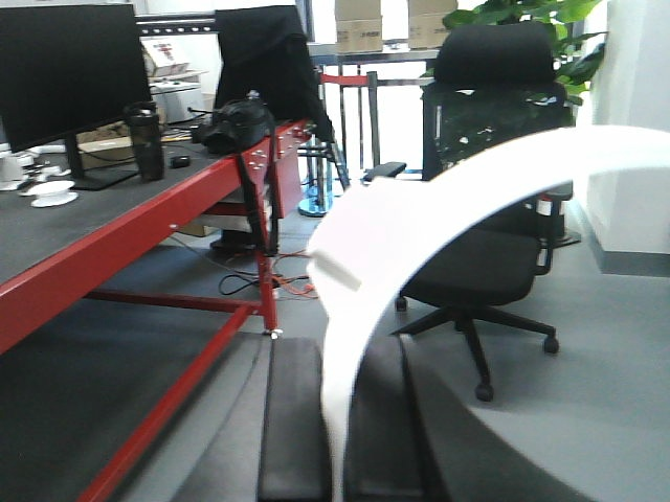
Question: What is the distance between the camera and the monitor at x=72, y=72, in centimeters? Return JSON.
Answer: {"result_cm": 133.2}

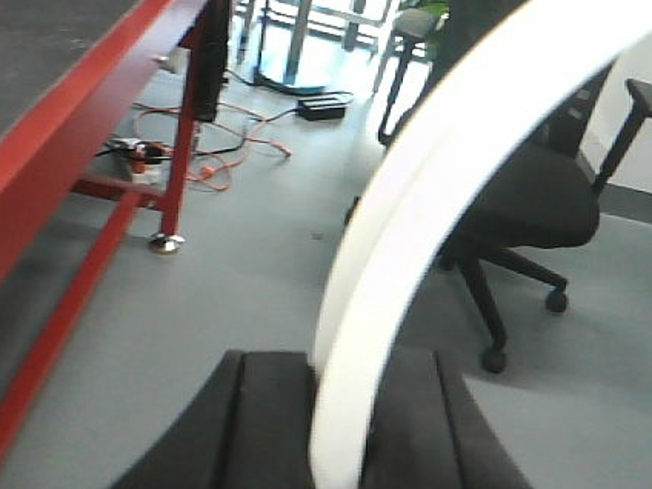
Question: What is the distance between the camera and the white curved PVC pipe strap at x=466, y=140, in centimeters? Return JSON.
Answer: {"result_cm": 8.7}

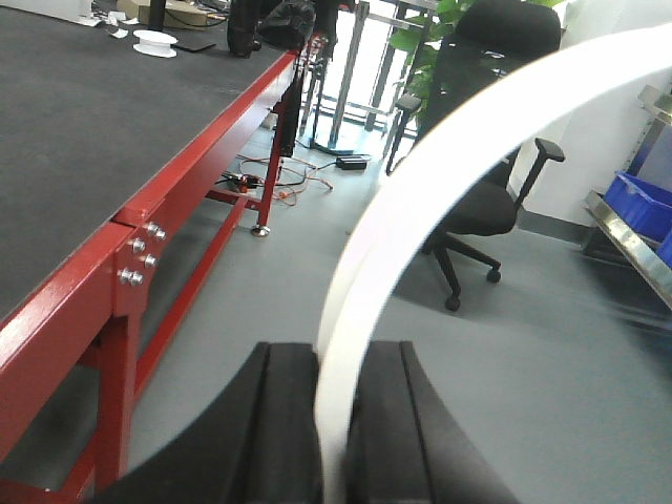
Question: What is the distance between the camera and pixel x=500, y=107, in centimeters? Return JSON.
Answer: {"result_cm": 8.9}

